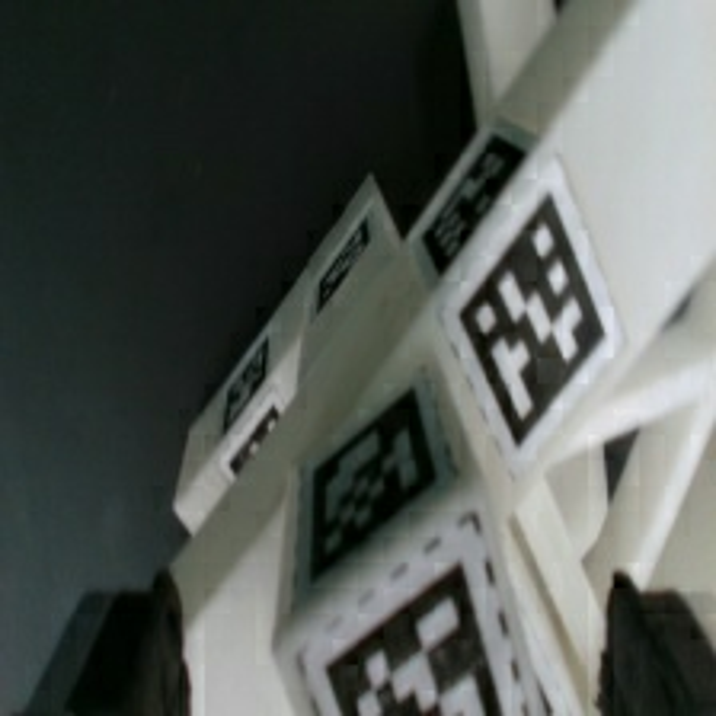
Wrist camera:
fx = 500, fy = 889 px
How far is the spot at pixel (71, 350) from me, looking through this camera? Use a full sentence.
From the viewpoint of this photo, the spot at pixel (71, 350) is 19.3 cm away.

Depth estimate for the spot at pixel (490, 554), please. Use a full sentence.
The estimated depth of the spot at pixel (490, 554) from the camera is 6.6 cm.

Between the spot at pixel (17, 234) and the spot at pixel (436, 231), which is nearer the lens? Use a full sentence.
The spot at pixel (436, 231) and the spot at pixel (17, 234) differ in depth, and the closer of them is the spot at pixel (436, 231).

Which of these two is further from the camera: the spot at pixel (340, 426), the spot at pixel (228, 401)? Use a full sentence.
Between the spot at pixel (340, 426) and the spot at pixel (228, 401), the more distant from the lens is the spot at pixel (228, 401).

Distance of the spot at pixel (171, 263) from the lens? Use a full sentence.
The camera's distance to the spot at pixel (171, 263) comes out to 18.8 cm.

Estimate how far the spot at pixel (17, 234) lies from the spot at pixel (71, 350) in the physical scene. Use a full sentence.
The distance separating the spot at pixel (71, 350) and the spot at pixel (17, 234) is roughly 2.9 cm.

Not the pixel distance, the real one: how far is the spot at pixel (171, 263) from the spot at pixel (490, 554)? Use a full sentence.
The vector from the spot at pixel (171, 263) to the spot at pixel (490, 554) has a length of 15.4 cm.

